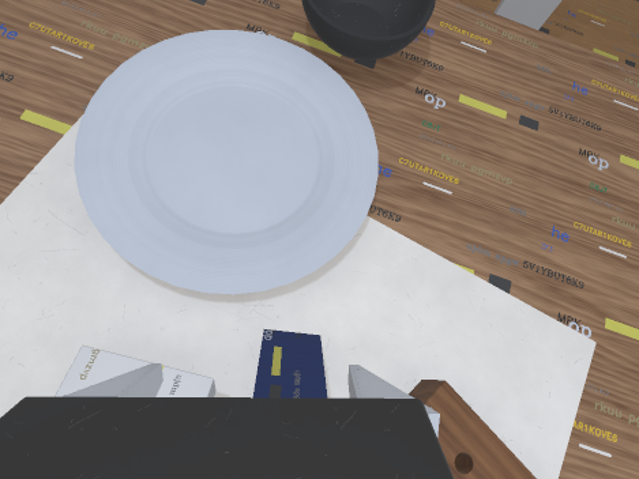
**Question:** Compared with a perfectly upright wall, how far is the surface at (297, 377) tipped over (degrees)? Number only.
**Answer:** 35

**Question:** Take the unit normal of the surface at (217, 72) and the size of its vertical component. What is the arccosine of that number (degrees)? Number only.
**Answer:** 18

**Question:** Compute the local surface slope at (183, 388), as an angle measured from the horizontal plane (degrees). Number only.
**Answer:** 14

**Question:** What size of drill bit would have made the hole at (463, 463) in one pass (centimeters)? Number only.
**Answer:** 1.3

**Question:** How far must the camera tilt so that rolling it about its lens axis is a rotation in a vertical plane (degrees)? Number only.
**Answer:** 70

